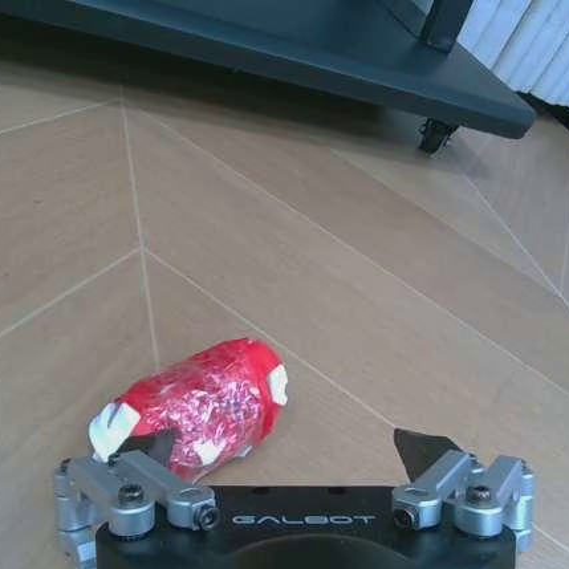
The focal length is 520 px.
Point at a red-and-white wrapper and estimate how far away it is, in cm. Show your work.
Position in the image: (198, 405)
Edge pixels: (169, 369), (216, 467)
Apparent size = √((216 − 169)² + (467 − 369)²) = 109 px
Real size ≈ 4.9 cm
Distance from the camera = focal length × real size / apparent size = 520 × 4.9 / 109 = 23.4 cm
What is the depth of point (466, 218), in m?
0.545
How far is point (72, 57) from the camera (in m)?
0.486
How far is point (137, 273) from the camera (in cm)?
32.9
